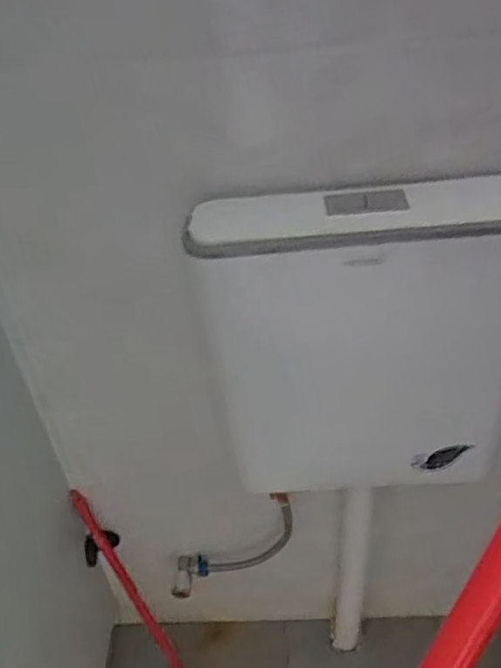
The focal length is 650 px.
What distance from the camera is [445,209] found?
67.4cm

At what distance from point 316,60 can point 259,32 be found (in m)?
0.072

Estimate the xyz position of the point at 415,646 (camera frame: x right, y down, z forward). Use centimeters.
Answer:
(34.3, 64.6, 127.7)

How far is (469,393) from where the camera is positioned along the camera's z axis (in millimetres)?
783

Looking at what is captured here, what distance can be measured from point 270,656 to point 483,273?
964mm

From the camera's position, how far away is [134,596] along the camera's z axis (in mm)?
1180

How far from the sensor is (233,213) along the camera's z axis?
2.337 ft

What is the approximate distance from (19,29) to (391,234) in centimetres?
38.7

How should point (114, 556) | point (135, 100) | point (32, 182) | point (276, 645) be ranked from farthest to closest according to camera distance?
1. point (276, 645)
2. point (114, 556)
3. point (32, 182)
4. point (135, 100)

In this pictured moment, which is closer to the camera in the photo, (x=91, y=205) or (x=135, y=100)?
(x=135, y=100)

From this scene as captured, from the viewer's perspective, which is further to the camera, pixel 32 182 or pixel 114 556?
pixel 114 556

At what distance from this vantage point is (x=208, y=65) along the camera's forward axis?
0.702m

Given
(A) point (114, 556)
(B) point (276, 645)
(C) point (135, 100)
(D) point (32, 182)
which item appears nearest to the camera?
(C) point (135, 100)

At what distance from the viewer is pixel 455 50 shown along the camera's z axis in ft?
2.291

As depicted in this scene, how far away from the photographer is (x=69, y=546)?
1.414 meters

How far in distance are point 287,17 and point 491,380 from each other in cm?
44.7

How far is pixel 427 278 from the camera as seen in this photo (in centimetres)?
68.4

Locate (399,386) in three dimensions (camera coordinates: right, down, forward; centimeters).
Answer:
(17.9, 6.5, 78.2)

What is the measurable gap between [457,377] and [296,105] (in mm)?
357

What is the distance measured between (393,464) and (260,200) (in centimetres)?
38.1

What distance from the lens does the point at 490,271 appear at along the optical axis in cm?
67.7

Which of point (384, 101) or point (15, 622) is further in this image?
point (15, 622)

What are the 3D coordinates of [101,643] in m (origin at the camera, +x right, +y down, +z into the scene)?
(-0.321, 0.668, 1.345)
